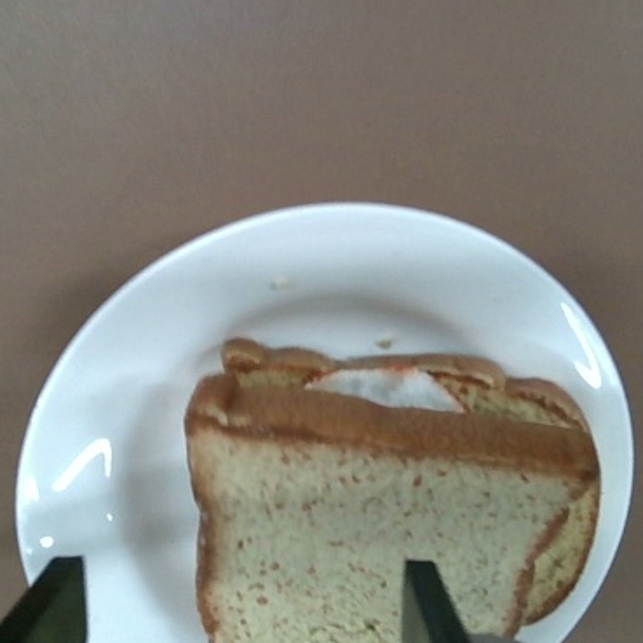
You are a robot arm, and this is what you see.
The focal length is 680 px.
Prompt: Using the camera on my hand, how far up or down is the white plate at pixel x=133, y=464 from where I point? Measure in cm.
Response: 0.5 up

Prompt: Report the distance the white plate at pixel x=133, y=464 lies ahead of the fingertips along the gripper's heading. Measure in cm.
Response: 8.8

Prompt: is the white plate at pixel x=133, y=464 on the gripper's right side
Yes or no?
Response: No.

